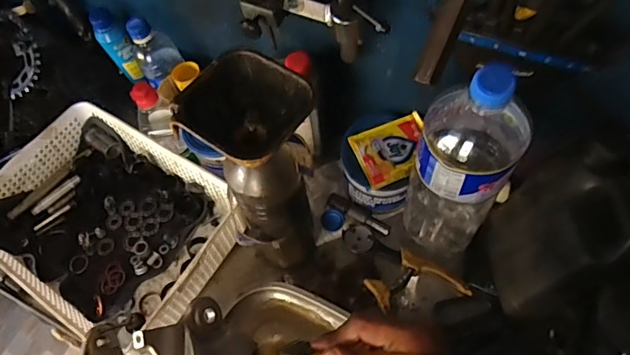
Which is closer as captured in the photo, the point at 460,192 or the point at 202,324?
the point at 202,324

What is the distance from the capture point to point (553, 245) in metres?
0.464

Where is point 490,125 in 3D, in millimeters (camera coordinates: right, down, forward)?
(175, -52, 474)

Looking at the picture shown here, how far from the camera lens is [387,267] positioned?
0.605 meters

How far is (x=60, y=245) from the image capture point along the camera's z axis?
630 mm

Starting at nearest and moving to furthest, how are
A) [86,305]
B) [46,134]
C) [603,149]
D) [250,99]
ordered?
[250,99]
[603,149]
[86,305]
[46,134]

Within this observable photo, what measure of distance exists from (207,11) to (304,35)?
5.26 inches

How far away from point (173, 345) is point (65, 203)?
43.5cm

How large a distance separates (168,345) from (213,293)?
0.902 ft

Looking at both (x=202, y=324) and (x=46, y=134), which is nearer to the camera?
(x=202, y=324)

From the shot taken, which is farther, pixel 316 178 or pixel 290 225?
pixel 316 178

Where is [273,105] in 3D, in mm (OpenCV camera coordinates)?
(-36, -61, 389)

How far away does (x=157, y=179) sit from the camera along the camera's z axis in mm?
670

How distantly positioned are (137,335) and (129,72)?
52.8 cm

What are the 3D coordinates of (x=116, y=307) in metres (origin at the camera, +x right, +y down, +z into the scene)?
(-0.262, 0.171, 0.584)

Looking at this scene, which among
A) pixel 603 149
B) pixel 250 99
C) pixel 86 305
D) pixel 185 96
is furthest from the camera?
pixel 86 305

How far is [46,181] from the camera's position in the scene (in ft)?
2.203

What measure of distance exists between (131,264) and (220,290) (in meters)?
0.128

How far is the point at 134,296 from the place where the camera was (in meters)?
0.594

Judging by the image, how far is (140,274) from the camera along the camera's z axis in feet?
1.988

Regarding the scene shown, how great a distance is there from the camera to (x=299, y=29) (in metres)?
0.565

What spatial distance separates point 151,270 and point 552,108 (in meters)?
0.522

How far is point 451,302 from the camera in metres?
0.572
